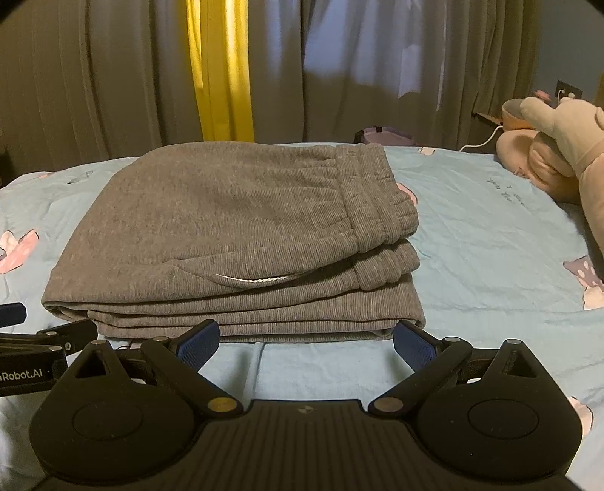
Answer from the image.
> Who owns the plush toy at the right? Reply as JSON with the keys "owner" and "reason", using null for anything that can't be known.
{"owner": null, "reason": "The photo can't show who owns the plush toy."}
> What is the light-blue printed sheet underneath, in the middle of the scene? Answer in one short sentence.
The sheet is under a folded grey-brown piece of clothing.
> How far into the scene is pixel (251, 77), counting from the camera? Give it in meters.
About 0.858 meters.
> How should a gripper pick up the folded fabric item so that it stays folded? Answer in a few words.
Grip all layers together, lift slowly
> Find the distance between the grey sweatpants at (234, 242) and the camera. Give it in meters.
About 0.198 meters.
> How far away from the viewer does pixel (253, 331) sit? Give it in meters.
It's roughly 0.179 meters from the lens.
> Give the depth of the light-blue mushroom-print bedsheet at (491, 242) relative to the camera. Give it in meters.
The depth is 0.286 meters.
